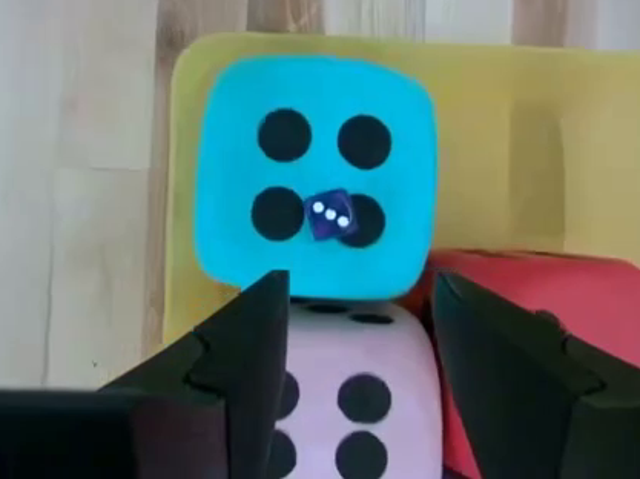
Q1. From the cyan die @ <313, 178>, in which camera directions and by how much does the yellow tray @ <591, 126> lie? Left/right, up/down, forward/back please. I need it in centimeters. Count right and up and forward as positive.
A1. (13.8, 3.0, 8.9)

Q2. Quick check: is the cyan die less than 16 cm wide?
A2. Yes.

